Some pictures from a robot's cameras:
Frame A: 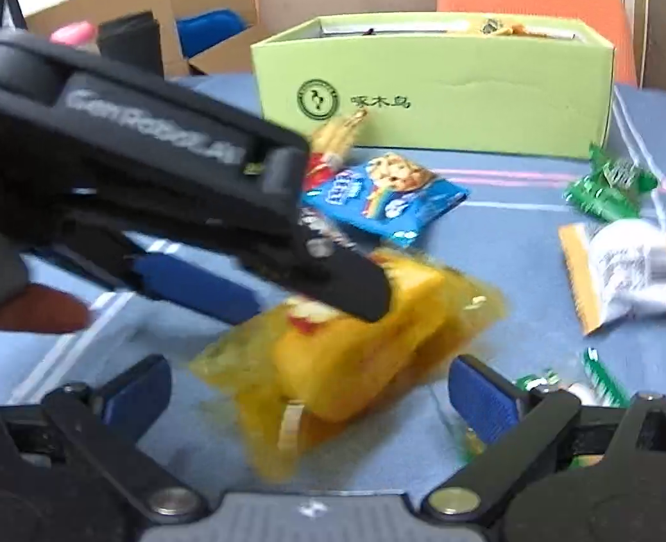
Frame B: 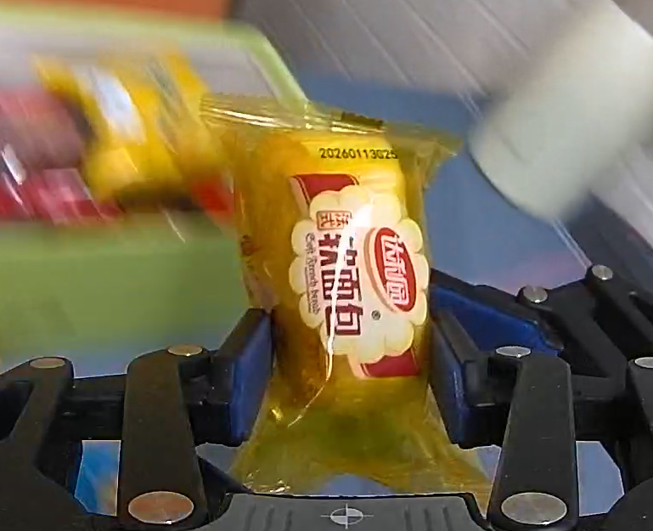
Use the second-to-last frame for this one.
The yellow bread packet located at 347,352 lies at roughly 15.1 cm from the camera.
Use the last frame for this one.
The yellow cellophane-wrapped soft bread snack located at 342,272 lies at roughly 13.8 cm from the camera.
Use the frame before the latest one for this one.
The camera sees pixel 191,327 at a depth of 22.4 cm.
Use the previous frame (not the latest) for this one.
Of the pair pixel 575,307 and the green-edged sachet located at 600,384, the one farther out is pixel 575,307.
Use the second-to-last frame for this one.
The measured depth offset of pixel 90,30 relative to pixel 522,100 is 23.2 cm.
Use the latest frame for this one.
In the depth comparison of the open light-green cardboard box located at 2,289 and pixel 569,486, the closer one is pixel 569,486.
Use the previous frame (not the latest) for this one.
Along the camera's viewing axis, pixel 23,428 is 7.5 cm out.
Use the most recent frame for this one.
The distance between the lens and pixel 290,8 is 105.5 cm.
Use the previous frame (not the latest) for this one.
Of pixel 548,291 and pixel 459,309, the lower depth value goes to pixel 459,309.
